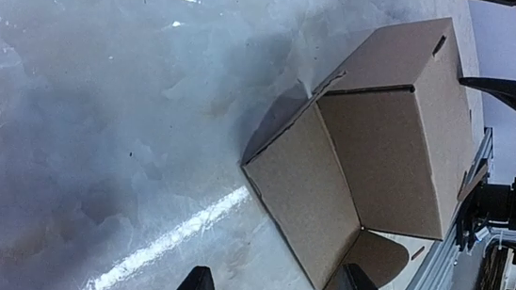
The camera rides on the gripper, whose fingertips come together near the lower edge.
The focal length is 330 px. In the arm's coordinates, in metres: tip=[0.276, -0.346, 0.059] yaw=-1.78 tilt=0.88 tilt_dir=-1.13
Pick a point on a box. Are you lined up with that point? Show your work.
Box: at (352, 160)
Where the gripper would land, going straight down: (190, 239)
Gap right in the image ≈ 0.099 m
Gap up in the image ≈ 0.026 m
Image right, in the arm's axes = (cos(yaw), sin(yaw)) = (cos(-1.78), sin(-1.78)) = (-0.208, -0.978)
Image up, in the arm's axes = (-sin(yaw), cos(yaw)) = (0.978, -0.208)
Move = gap right × image right + gap up × image up = 0.099 × (-0.208, -0.978) + 0.026 × (0.978, -0.208) = (0.005, -0.102) m
New position = tip + move = (0.276, -0.346) + (0.005, -0.102) = (0.281, -0.448) m
Length of the move = √(0.005² + (-0.102)²) = 0.102 m
Lined up (within 0.02 m)? 0.102 ≥ 0.02, so no
